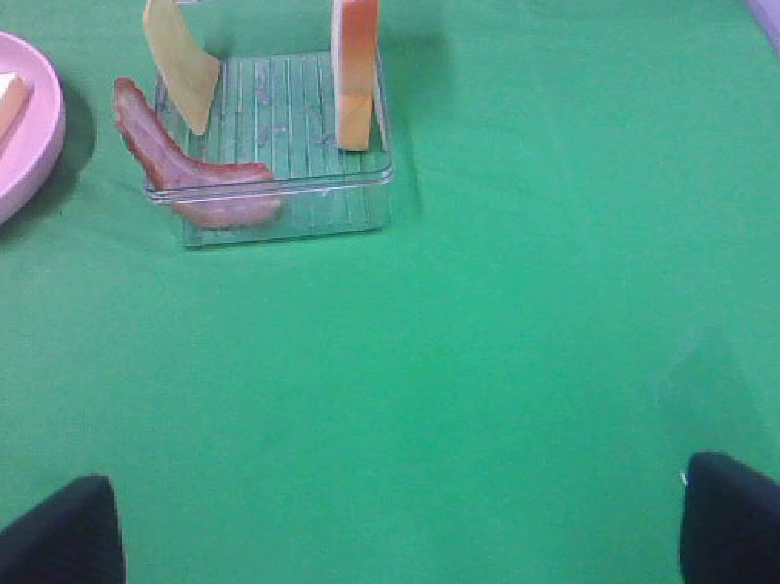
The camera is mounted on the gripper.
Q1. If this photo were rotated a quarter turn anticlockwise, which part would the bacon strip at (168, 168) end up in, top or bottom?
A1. bottom

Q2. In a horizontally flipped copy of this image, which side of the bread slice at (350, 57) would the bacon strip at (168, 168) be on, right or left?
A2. right

